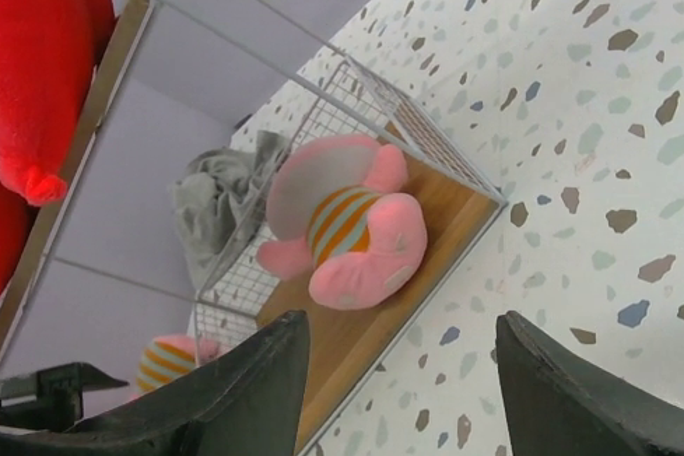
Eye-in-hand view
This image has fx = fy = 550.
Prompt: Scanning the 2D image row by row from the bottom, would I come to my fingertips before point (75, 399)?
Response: no

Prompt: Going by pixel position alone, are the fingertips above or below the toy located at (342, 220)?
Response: below

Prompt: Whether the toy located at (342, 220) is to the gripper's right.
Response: no

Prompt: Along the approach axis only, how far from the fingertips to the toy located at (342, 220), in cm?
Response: 19.3

